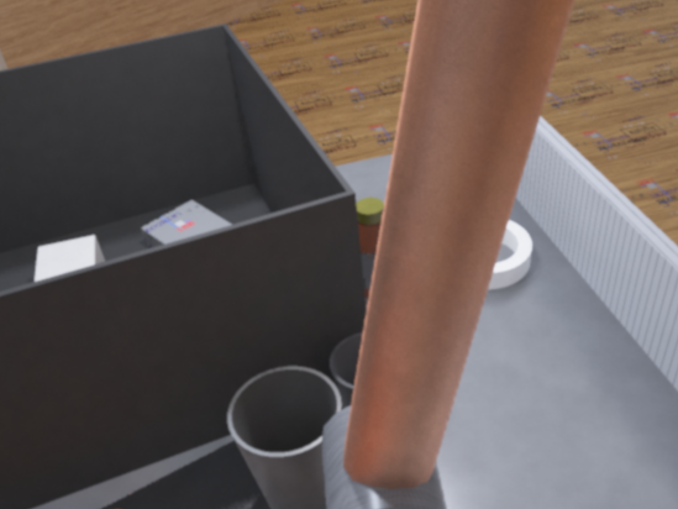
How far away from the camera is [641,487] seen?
1.879ft

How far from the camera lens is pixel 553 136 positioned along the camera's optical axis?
0.798 metres

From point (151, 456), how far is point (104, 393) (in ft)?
0.303

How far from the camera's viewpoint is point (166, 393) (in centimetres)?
59.9

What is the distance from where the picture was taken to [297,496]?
1.799ft

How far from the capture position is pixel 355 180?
3.189ft

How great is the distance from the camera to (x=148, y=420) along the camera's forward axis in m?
0.609

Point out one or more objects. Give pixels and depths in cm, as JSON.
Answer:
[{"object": "cup", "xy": [280, 426], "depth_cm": 59.8}]

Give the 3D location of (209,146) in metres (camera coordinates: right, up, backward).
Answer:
(-0.164, 0.137, -0.928)

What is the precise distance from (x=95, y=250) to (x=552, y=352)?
1.661ft

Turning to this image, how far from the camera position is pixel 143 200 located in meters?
0.938

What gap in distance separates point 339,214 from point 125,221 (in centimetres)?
46.8

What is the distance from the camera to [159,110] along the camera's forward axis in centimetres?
87.9

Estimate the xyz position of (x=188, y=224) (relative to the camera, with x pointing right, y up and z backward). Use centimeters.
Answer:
(-18.0, 3.6, -87.4)
